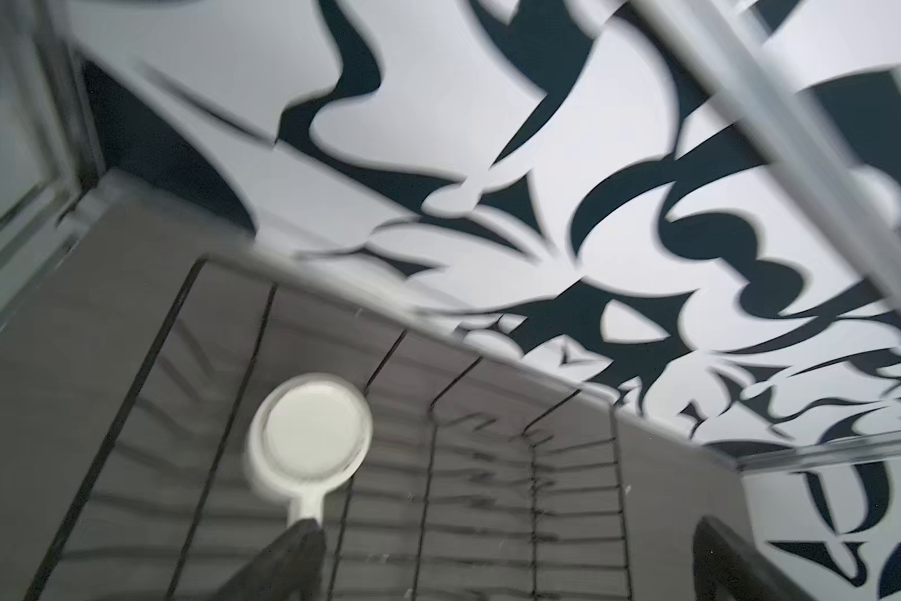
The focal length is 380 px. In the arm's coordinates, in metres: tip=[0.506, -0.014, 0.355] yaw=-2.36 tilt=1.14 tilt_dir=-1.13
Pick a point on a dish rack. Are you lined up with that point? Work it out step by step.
Dish rack: at (476, 570)
Going straight down, the gripper lands at: (276, 570)
Gap right in the picture ~ 0.199 m
Gap up in the picture ~ 0.001 m
Picture right, in the arm's axes = (cos(yaw), sin(yaw)) = (cos(-2.36), sin(-2.36)) = (-0.710, -0.704)
Picture up, in the arm's axes = (-sin(yaw), cos(yaw)) = (0.704, -0.710)
Move = gap right * picture right + gap up * picture up = 0.199 * (-0.710, -0.704) + 0.001 * (0.704, -0.710) = (-0.141, -0.141) m
Goal = tip + move = (0.506, -0.014) + (-0.141, -0.141) = (0.365, -0.155) m
Distance to move = sqrt((-0.141)**2 + (-0.141)**2) = 0.199 m
Lined up (within 0.02 m)? 0.199 >= 0.02, so no
